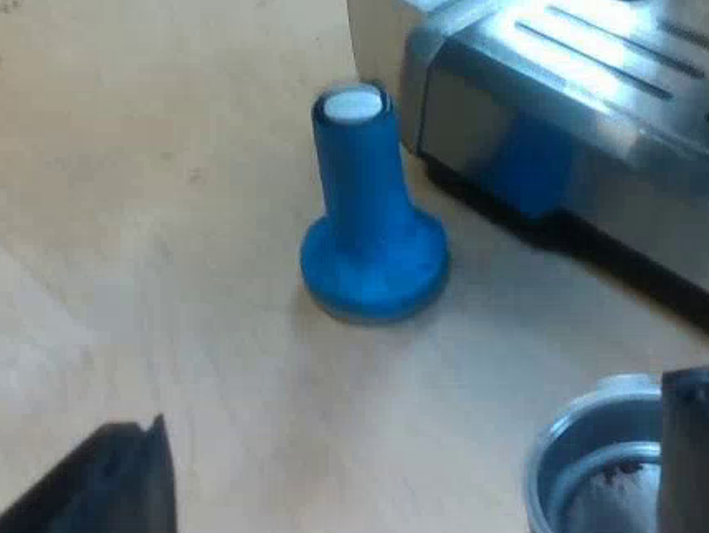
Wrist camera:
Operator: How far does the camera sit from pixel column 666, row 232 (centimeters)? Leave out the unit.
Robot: 29.2
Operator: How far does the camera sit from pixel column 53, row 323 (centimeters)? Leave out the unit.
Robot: 35.3
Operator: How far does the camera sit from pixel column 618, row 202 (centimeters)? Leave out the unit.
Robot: 30.2
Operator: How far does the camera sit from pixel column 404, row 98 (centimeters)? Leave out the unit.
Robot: 36.3
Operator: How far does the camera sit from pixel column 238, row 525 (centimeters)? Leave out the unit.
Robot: 28.6
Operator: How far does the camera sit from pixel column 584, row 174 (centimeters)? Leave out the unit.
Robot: 30.9
